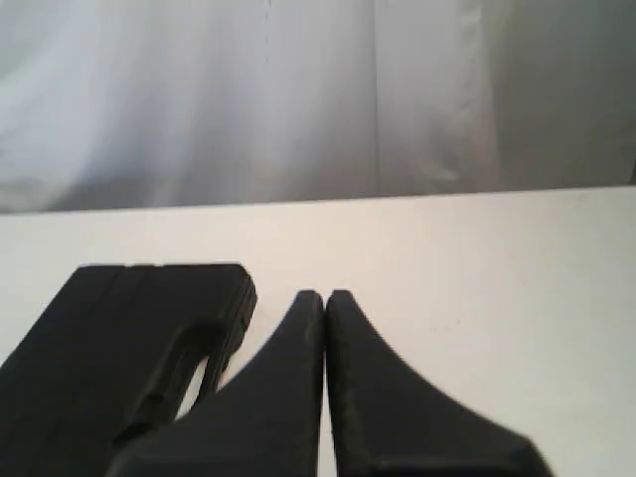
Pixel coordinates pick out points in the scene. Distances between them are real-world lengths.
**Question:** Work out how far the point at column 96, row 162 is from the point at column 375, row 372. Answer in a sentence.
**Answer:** The distance from the point at column 96, row 162 to the point at column 375, row 372 is 88.9 cm.

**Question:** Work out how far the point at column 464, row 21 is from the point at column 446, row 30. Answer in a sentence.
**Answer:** The distance from the point at column 464, row 21 to the point at column 446, row 30 is 2.5 cm.

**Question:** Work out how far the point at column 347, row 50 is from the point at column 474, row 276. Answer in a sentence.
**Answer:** The distance from the point at column 347, row 50 to the point at column 474, row 276 is 35.8 cm.

